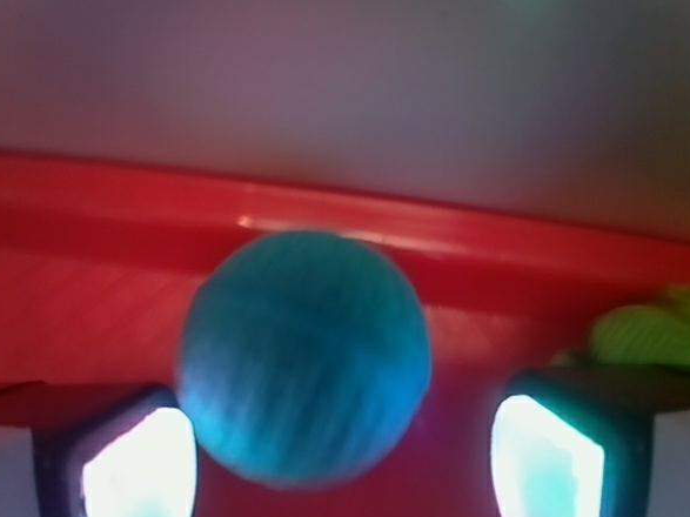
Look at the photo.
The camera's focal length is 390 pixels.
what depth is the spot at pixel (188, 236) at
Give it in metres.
0.083
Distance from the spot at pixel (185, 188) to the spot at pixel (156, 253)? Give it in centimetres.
1.7
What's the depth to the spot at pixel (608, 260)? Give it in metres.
0.085
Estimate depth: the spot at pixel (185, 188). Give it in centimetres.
8.2
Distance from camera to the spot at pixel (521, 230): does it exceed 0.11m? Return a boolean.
False
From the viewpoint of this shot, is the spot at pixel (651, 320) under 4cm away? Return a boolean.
False
